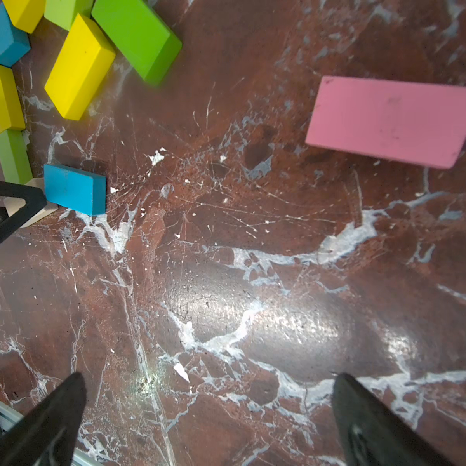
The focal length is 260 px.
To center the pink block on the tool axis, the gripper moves 8.0 cm right and 7.8 cm up.
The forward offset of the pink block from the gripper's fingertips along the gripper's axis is 6.1 cm.
